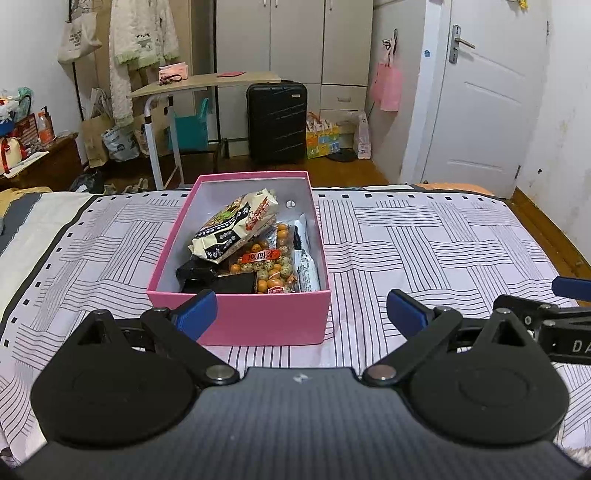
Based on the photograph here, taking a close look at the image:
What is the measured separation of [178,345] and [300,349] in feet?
0.921

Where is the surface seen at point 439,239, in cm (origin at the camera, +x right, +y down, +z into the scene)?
(28.1, 2.3, 49.9)

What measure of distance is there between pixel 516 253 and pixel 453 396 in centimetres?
60.0

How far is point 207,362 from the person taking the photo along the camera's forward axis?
0.064 m

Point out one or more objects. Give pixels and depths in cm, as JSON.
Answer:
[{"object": "black packet", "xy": [218, 283], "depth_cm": 34.0}, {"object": "striped bedsheet", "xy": [425, 236], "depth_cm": 50.3}, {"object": "white snack bag", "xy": [236, 231], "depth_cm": 36.8}, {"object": "pink box", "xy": [240, 325], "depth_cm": 29.1}]

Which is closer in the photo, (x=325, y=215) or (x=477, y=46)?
(x=325, y=215)

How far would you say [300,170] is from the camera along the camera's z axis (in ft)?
5.593

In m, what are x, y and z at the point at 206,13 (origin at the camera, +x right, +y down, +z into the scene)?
(-0.594, -1.385, 1.304)

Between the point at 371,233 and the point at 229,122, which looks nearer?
the point at 371,233

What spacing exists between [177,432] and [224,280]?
310mm

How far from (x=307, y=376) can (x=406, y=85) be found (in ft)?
5.040

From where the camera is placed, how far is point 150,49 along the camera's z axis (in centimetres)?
106.3

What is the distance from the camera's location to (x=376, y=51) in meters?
1.497

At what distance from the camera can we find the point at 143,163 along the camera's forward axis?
4.975 ft

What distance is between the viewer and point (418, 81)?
1.138 meters

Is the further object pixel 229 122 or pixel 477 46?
pixel 229 122

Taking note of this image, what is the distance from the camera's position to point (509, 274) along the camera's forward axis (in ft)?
1.348

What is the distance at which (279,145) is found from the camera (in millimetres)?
1645
